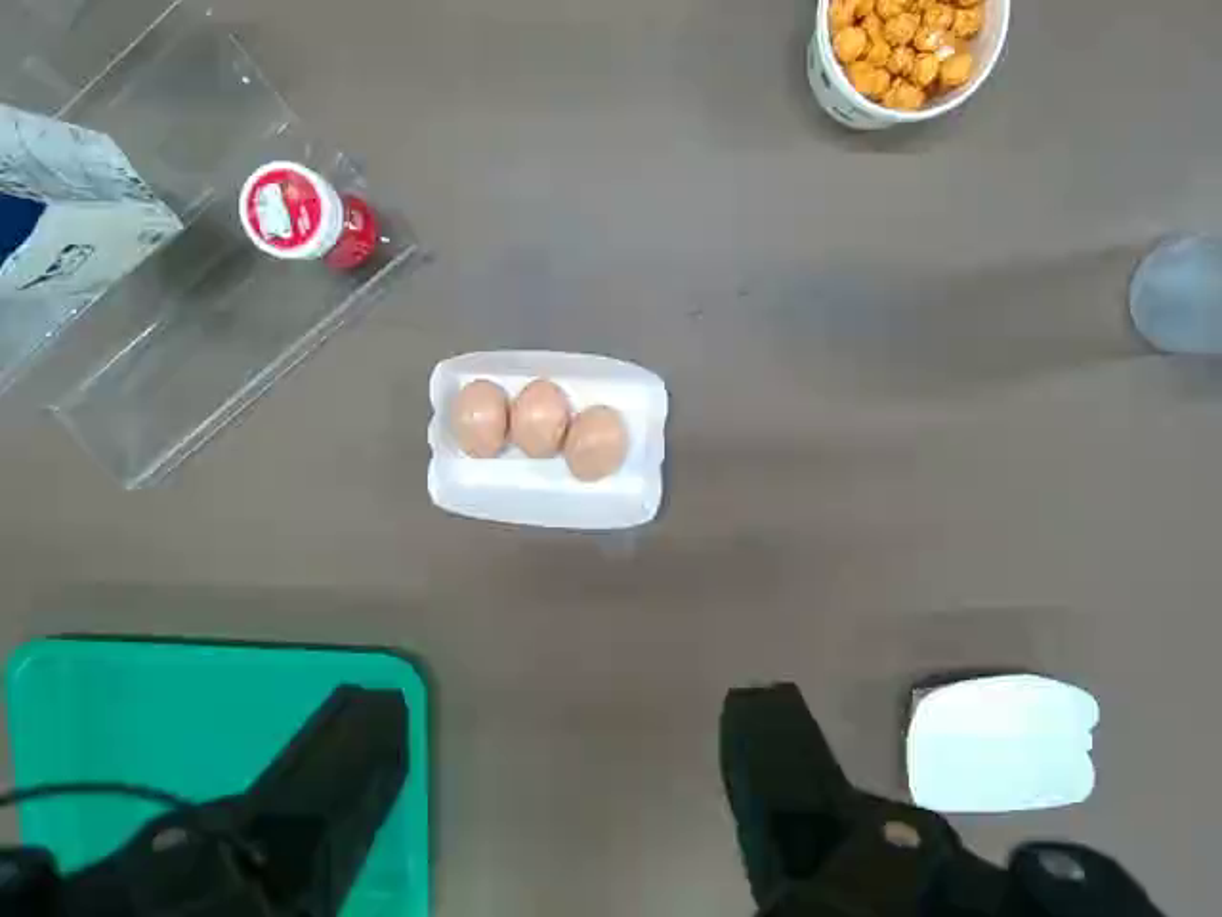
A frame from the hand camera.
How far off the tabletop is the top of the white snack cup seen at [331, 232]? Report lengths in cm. 10.8
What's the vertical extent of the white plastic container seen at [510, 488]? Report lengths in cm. 2.6
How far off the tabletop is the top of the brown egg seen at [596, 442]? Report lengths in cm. 4.0
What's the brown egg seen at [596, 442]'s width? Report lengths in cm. 4.3
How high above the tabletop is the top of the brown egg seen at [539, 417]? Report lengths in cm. 4.1
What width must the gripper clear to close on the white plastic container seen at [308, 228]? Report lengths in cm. 5.7
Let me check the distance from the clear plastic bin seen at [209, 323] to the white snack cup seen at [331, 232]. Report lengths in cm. 17.7
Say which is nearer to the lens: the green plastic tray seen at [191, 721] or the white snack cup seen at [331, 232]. white snack cup
